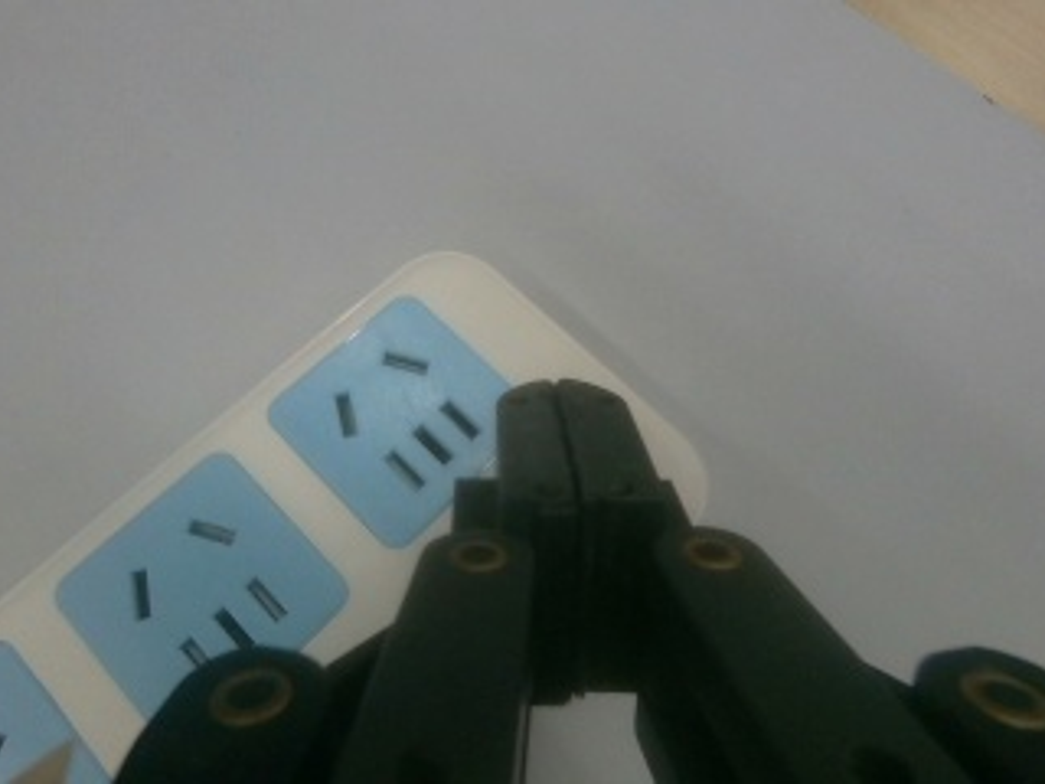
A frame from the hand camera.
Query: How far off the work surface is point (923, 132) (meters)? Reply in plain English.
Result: Relative to the work surface, the height of point (923, 132) is 0.000 m.
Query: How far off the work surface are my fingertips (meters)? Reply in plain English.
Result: The tool tip's height over the work surface is 0.040 m.
